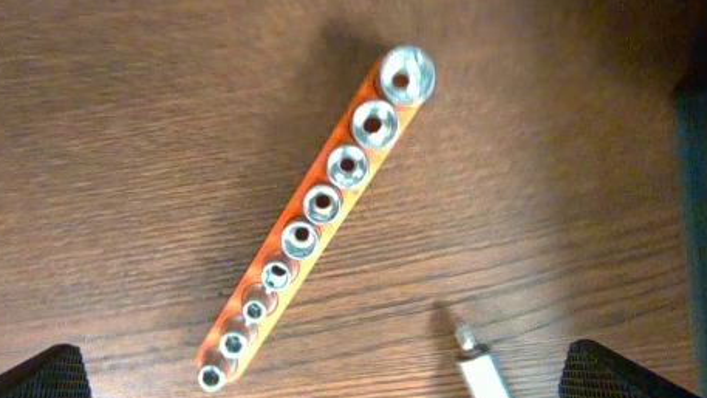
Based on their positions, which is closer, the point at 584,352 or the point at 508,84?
the point at 584,352

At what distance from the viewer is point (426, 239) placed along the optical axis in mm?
172

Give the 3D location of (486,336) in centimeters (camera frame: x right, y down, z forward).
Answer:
(4.6, 4.8, 17.6)

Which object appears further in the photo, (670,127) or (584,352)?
(670,127)

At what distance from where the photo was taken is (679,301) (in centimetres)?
17.7

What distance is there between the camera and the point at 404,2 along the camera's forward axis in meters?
0.16

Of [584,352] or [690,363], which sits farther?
[690,363]

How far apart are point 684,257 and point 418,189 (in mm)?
93

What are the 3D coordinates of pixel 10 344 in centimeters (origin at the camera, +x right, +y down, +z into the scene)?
(-12.2, 5.2, 17.1)

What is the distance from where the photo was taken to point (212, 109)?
0.16 metres

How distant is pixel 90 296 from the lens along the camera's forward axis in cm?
17.0

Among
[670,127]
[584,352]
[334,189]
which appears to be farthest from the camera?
[670,127]

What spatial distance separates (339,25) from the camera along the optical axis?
16.2 centimetres

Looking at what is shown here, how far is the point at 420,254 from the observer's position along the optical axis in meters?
0.17

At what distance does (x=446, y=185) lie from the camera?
170mm

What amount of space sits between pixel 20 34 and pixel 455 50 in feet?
0.47

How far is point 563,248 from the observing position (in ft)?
0.57

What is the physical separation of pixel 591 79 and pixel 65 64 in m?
0.17

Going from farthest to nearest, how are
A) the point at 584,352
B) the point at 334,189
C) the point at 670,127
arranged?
the point at 670,127, the point at 334,189, the point at 584,352

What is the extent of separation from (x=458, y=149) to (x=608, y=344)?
0.283 feet

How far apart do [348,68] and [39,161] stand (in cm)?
10.9

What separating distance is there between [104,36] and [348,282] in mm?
115

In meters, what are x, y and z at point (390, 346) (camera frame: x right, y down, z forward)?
(0.013, 0.051, 0.176)
